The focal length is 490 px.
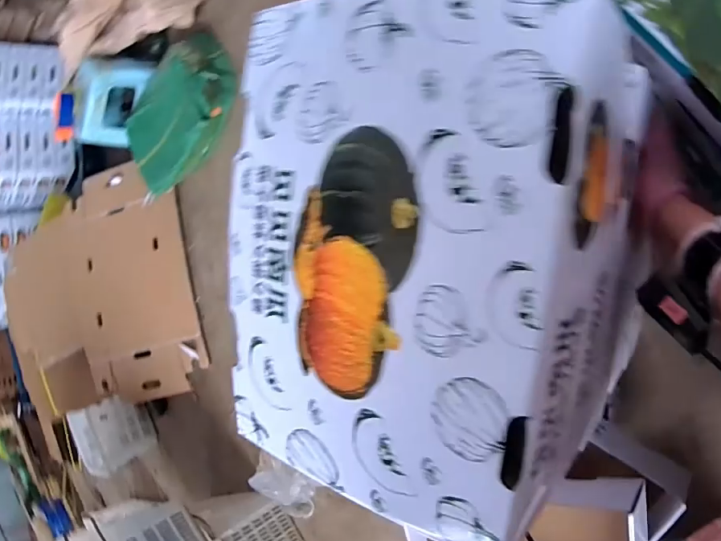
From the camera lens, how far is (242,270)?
1.232 feet

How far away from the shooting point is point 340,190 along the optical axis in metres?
0.300

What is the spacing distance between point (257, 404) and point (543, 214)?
27.5cm

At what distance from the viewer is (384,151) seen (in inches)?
10.91

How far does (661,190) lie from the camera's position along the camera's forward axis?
1.205 feet

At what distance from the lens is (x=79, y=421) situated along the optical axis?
5.244ft

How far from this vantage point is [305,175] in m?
0.320

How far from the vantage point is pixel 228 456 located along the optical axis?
1.497 meters

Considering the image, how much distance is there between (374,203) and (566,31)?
0.141 m

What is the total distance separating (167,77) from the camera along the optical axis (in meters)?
1.199

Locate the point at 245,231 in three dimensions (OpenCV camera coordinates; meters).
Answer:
(-0.089, -0.029, 0.367)

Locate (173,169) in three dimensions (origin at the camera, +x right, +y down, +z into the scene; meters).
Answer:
(-0.495, -0.253, 1.194)

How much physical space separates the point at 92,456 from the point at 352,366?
72.30 inches

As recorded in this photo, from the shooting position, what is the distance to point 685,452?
0.630 metres

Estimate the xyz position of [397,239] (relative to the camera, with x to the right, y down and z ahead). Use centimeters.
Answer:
(2.1, -1.7, 27.6)

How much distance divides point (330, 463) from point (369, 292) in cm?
13.9
